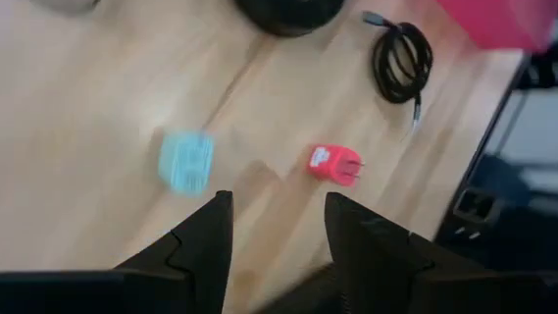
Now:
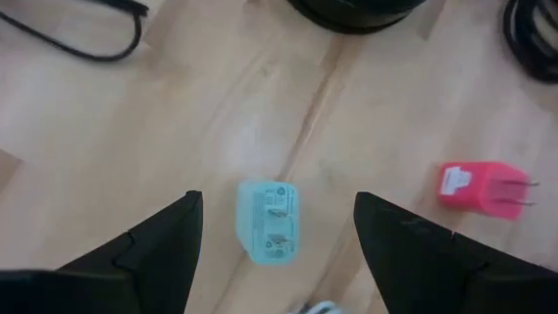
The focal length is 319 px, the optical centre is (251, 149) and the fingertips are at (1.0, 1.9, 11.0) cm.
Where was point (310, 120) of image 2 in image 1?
[229, 93]
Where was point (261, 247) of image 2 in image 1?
[180, 182]
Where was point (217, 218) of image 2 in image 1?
[144, 155]
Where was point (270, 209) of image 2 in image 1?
[191, 157]
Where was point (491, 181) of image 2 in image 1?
[341, 160]
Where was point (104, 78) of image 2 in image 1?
[62, 25]
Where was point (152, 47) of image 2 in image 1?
[110, 7]
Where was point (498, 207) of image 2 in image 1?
[342, 177]
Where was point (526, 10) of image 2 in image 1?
[386, 49]
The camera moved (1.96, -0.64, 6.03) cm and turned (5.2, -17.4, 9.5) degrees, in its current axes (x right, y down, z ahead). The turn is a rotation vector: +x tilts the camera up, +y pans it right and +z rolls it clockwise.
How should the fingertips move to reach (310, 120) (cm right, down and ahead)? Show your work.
Match in image 1: (229, 93)
Lens distortion: small
With the camera's turn undone = (229, 93) rotated by (-5.2, 17.4, -9.5) degrees = (320, 118)
Disparity in x = 320 - 310 = 10 px
Pixels from centre = 320 - 251 = 69 px
Depth = (focal length · move right - pixels from centre · move ahead) / disparity = (319 · 1.96 - 69 · 6.03) / 10 = (625.24 - 416.07) / 10 = 209.17 / 10 = 20.9 cm
Right of the camera = (x - centre x) · depth / focal length = (310 - 251) · 20.9 / 319 = 3.9 cm
Down from the camera = (y - centre y) · depth / focal length = (120 - 149) · 20.9 / 319 = -1.9 cm
Offset = (right, down, depth) - fingertips = (3.9, -1.9, 20.9) - (1.0, 1.9, 11.0) = (2.9, -3.8, 9.9) cm
Between the fingers? no
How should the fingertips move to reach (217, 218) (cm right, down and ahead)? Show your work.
Match in image 1: (144, 155)
Lens distortion: small
With the camera's turn undone = (144, 155) rotated by (-5.2, 17.4, -9.5) degrees = (249, 192)
Disparity in x = 249 - 217 = 32 px
Pixels from centre = 249 - 251 = -2 px
Depth = (focal length · move right - pixels from centre · move ahead) / disparity = (319 · 1.96 - (-2) · 6.03) / 32 = (625.24 - (-12.06)) / 32 = 637.3 / 32 = 19.9 cm
Right of the camera = (x - centre x) · depth / focal length = (217 - 251) · 19.9 / 319 = -2.1 cm
Down from the camera = (y - centre y) · depth / focal length = (218 - 149) · 19.9 / 319 = 4.3 cm
Offset = (right, down, depth) - fingertips = (-2.1, 4.3, 19.9) - (1.0, 1.9, 11.0) = (-3.1, 2.4, 8.9) cm
Between the fingers? no
